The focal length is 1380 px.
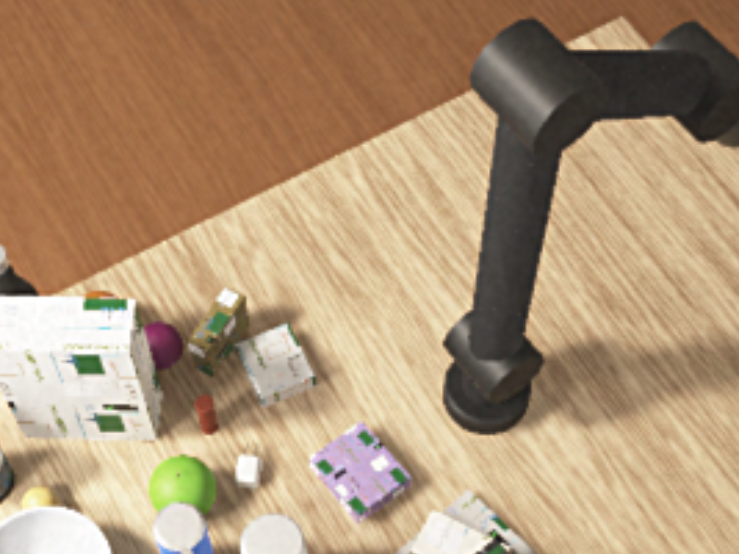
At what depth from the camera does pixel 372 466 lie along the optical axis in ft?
4.976

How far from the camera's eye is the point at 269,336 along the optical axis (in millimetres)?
1605

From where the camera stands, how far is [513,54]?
1099 millimetres

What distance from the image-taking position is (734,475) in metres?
1.546

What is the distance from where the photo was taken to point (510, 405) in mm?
1550

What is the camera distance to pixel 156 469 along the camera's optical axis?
1.482m

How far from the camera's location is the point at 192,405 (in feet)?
5.204

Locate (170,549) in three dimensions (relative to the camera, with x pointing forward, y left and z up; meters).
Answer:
(1.358, 0.199, -0.273)

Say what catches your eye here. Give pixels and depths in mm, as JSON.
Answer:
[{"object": "box", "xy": [275, 364], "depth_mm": 1586}]

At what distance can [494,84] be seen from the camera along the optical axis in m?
1.107
